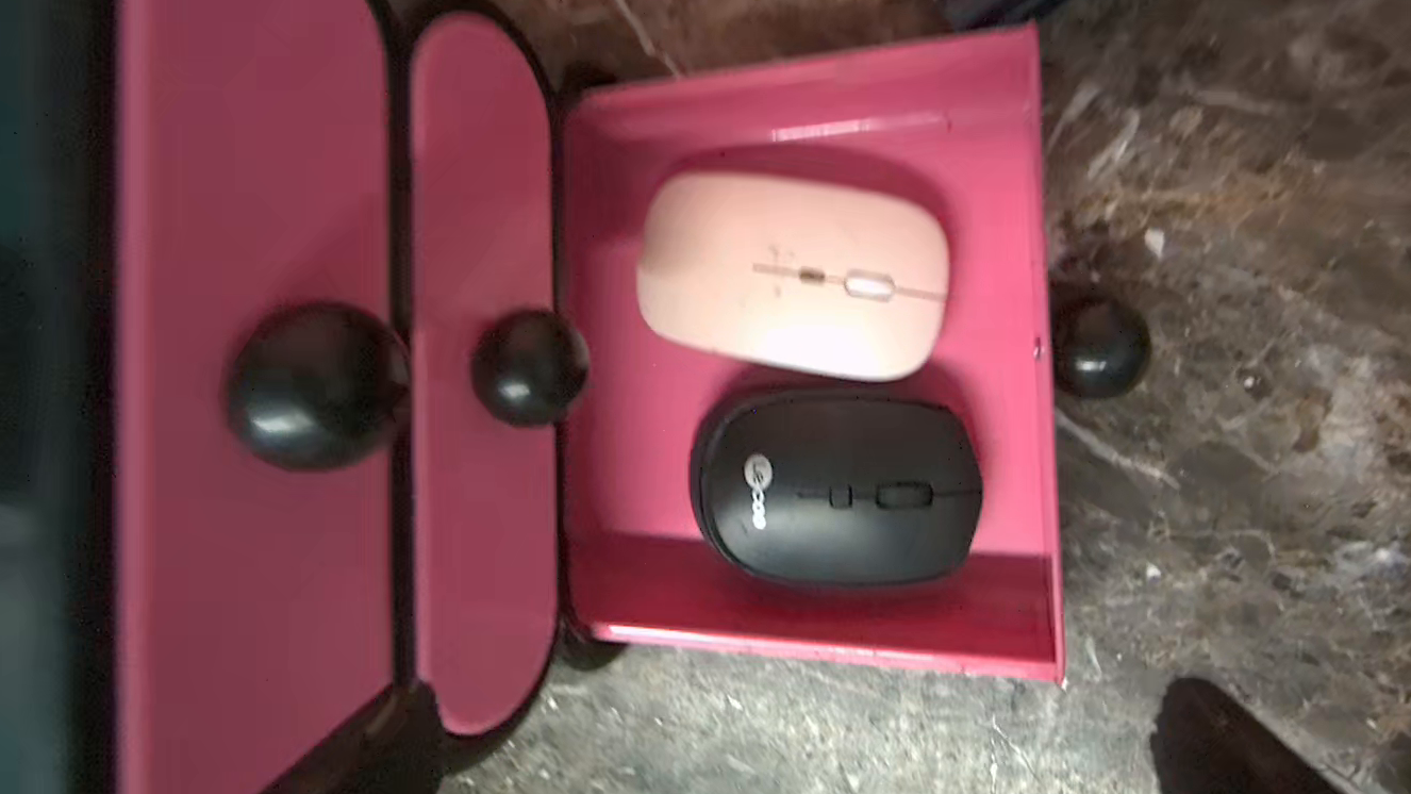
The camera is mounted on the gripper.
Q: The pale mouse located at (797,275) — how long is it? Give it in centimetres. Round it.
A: ~11 centimetres.
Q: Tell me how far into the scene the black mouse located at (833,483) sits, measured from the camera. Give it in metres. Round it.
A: ~0.22 metres.
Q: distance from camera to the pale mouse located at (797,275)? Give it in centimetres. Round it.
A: ~23 centimetres.
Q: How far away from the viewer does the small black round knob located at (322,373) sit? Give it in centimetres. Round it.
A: ~13 centimetres.
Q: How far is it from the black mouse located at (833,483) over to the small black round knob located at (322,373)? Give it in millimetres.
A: ~143 millimetres.
